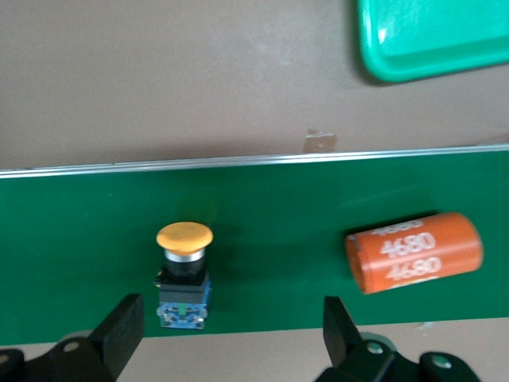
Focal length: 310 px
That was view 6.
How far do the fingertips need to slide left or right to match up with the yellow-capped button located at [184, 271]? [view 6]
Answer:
It's 4.1 cm left.
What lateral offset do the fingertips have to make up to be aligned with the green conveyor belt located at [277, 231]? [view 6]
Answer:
2.8 cm right.
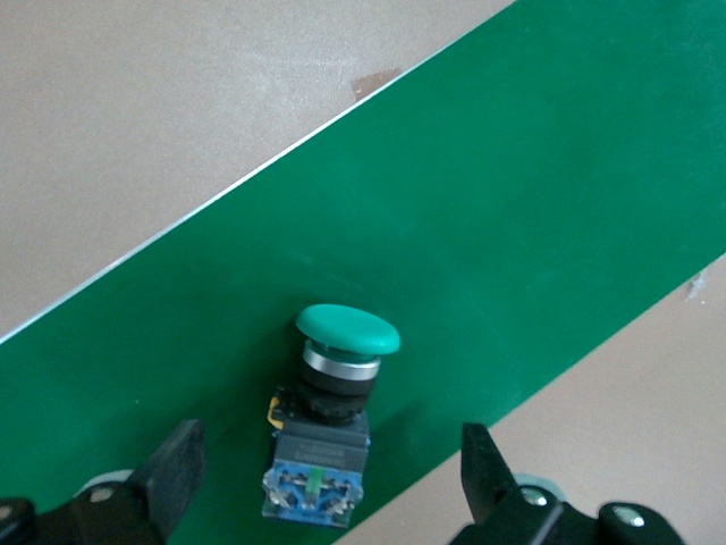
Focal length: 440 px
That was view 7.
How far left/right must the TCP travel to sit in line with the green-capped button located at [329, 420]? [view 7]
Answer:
0.3 cm left, more or less.
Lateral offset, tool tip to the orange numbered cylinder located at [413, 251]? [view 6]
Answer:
12.3 cm right, more or less.
